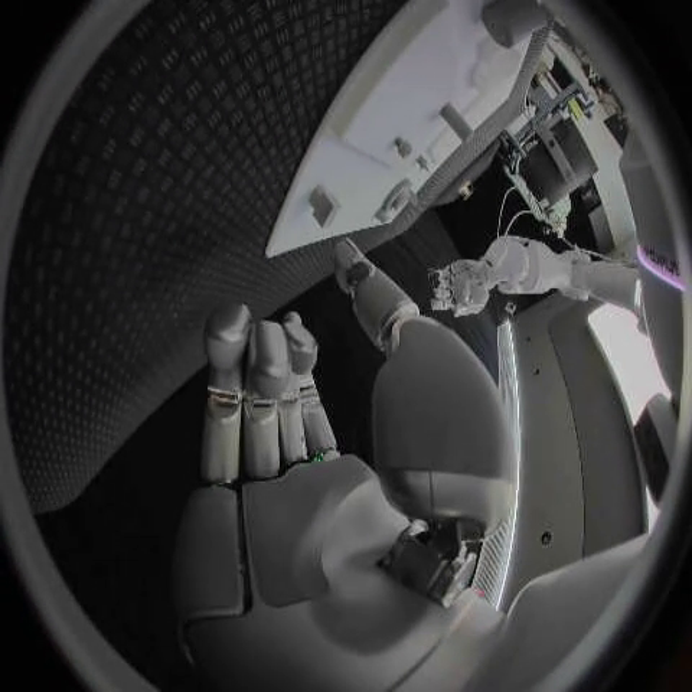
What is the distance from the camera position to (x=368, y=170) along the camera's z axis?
17.4 cm

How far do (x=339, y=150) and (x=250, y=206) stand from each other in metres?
0.076

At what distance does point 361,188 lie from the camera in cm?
19.8

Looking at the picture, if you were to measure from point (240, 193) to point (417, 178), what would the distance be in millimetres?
337

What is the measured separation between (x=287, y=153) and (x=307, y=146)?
0.017m

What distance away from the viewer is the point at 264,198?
0.398 ft

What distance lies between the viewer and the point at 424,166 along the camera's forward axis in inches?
8.67

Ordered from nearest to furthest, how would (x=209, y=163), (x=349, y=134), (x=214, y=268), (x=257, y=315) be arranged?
(x=209, y=163) < (x=349, y=134) < (x=214, y=268) < (x=257, y=315)

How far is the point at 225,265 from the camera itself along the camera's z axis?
14.2 centimetres

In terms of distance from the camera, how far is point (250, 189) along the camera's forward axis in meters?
0.105

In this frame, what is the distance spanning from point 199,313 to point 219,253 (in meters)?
0.059

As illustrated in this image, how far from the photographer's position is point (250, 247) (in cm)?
15.2

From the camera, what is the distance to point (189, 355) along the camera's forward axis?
0.186m

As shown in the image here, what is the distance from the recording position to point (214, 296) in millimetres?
158

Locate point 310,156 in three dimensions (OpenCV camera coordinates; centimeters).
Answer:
(-2.1, -10.6, 11.1)

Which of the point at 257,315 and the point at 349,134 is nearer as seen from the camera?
the point at 349,134

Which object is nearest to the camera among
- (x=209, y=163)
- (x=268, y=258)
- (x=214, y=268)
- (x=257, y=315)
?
(x=209, y=163)

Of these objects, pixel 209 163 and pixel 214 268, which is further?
pixel 214 268

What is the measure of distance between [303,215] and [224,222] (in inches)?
3.09

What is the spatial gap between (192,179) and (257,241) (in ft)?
0.282

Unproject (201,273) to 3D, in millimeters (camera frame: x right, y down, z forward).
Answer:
(-108, -45, 123)

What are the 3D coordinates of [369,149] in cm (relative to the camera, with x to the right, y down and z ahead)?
(2.3, -12.2, 12.1)

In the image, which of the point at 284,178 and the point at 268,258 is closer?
the point at 284,178
